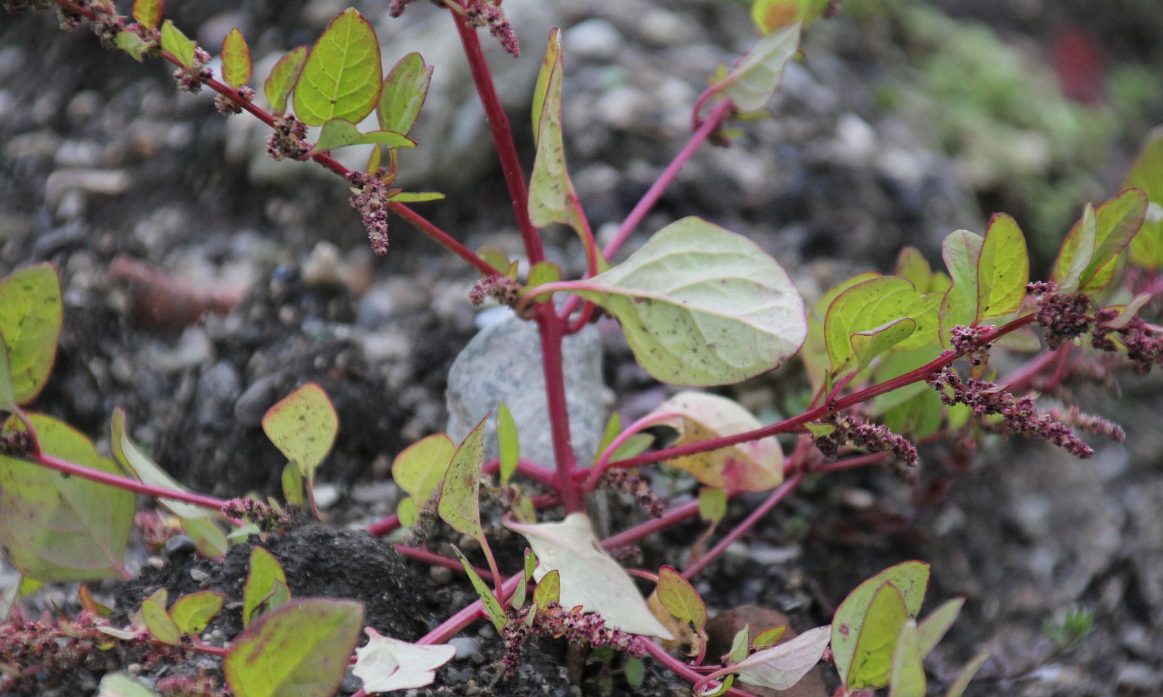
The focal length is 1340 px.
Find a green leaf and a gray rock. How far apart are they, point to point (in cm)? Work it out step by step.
Green leaf: pixel (703, 306), depth ≈ 21.4 cm
Gray rock: pixel (526, 388), depth ≈ 27.8 cm
Difference across the image ≈ 3.4 cm
Depth difference = 27.8 − 21.4 = 6.4 cm
Straight-line distance = √(difference across the image² + depth difference²) = √(3.4² + 6.4²) = 7.2 cm
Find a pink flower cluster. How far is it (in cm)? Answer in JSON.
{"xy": [1006, 410], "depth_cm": 19.1}
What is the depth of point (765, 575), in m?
0.29
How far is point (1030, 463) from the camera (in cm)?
35.0
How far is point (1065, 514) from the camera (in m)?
0.34
